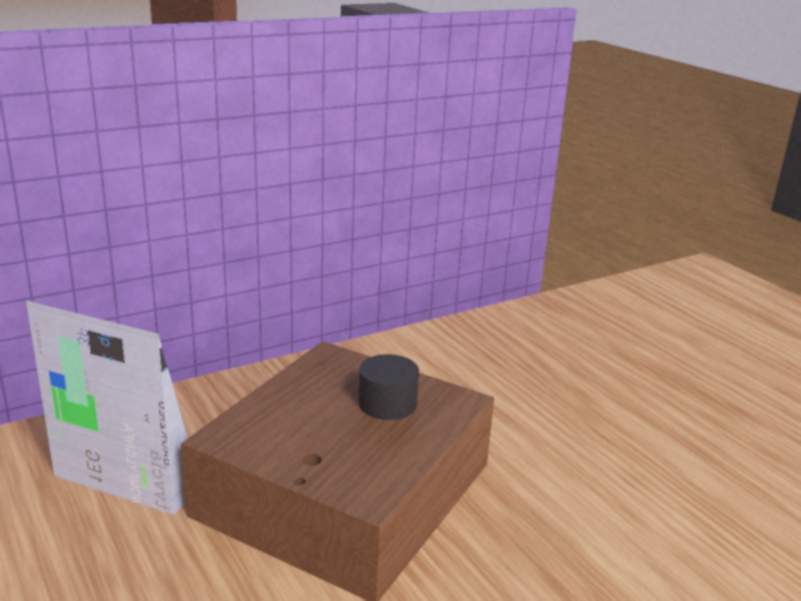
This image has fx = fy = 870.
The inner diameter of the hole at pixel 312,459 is 0.013 m.
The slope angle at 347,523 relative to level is 90°.
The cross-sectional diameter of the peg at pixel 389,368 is 0.044 m.
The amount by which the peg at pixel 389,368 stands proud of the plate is 0.030 m.
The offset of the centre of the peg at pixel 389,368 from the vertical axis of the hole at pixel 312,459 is 0.087 m.
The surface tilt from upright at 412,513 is 0°.
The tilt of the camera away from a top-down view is 64°.
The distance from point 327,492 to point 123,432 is 0.159 m.
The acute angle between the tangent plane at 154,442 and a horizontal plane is 90°.
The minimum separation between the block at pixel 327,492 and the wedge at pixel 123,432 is 0.009 m.
